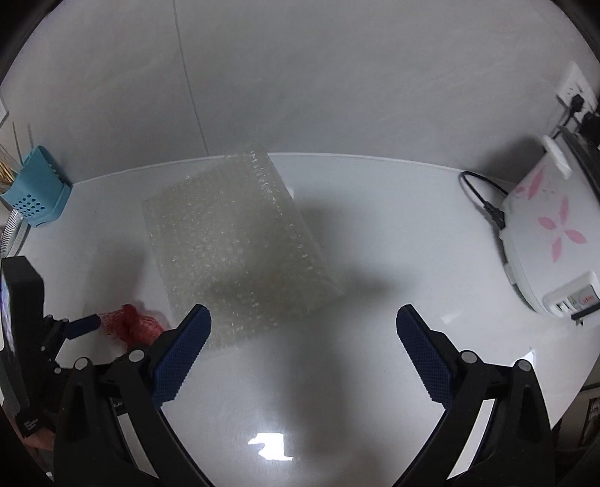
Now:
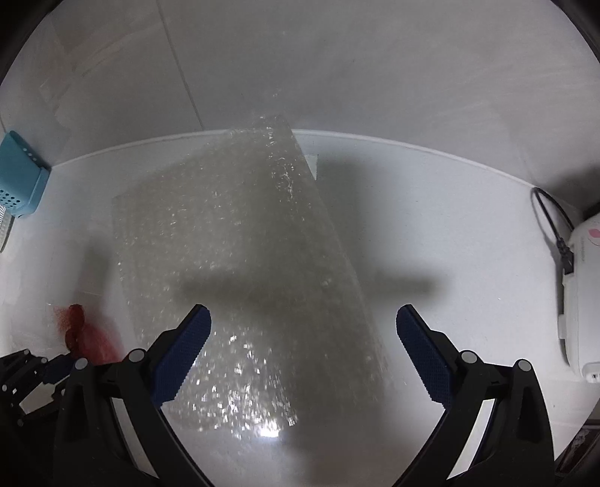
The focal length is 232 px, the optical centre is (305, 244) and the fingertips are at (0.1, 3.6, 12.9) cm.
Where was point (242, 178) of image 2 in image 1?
[239, 192]
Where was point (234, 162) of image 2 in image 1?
[232, 177]
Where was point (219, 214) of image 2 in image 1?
[225, 221]
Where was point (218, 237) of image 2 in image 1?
[226, 241]
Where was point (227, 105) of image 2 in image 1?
[226, 138]
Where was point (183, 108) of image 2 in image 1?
[194, 137]
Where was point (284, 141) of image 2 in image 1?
[264, 162]
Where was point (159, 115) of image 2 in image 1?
[177, 144]
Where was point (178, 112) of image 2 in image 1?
[189, 140]
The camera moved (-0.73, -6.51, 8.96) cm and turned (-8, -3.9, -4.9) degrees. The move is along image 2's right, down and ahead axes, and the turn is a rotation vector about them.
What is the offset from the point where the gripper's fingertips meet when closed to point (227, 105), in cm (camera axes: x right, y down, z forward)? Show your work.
In image 1: (226, 138)
Lens distortion: large, but it has little effect on this depth
Without the rotation = (226, 138) rotated by (8, 3.9, 4.9) degrees = (249, 92)
Parallax in x = 249 - 227 = 22 px
Pixels from centre = 249 - 305 = -56 px
Depth = (focal length * move right - pixels from centre * move ahead) / parallax = (232 * (-0.73) - (-56) * 8.96) / 22 = (-169.36 - (-501.76)) / 22 = 332.4 / 22 = 15.1 cm
Right of the camera ~ -6.1 cm
Down from the camera ~ -10.9 cm
From the fingertips = (right, down, depth) - fingertips = (-6.1, -10.9, 15.1) - (0.1, 3.6, 12.9) = (-6.2, -14.5, 2.2) cm
Would closing now pinch that exact spot? no
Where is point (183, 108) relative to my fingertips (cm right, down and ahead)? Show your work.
In image 1: (194, 137)
Lens distortion: too large to triangulate
Depth by eye ~ 15.3 cm
Right of the camera ~ -10.4 cm
Down from the camera ~ -11.6 cm
From the fingertips = (right, down, depth) - fingertips = (-10.4, -11.6, 15.3) - (0.1, 3.6, 12.9) = (-10.5, -15.2, 2.4) cm
Would closing now pinch that exact spot? no
